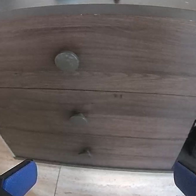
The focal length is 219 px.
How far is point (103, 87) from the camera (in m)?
0.446
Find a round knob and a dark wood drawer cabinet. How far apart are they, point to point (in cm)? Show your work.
Round knob: at (66, 61), depth ≈ 37.7 cm
Dark wood drawer cabinet: at (89, 56), depth ≈ 38.8 cm
Offset across the image ≈ 4.1 cm
Depth offset = 38.8 - 37.7 = 1.1 cm
Straight-line distance = sqrt(offset across the image^2 + depth offset^2) = sqrt(4.1^2 + 1.1^2) = 4.2 cm
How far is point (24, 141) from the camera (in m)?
0.662
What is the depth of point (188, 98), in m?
0.445
